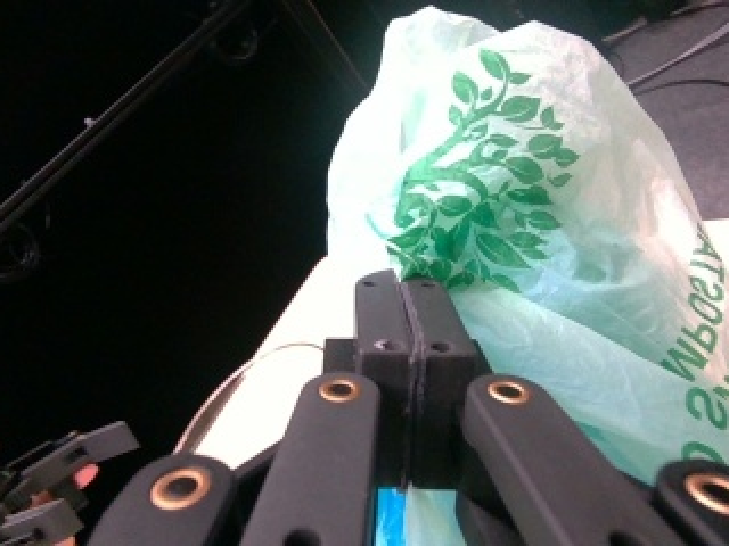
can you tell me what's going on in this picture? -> a black gripper with its jaws closed is in front of a pale green plastic bag with a leafy print, sitting on a white surface with a dark area to the left.
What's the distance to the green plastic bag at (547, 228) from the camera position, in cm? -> ~12.4 cm.
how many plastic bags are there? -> just one
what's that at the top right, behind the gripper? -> it's a thin, see-through plastic bag with green leaves and lettering printed on it.
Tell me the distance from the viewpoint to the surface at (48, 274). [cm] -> ~102.2 cm.
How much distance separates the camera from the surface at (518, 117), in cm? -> ~11.7 cm.
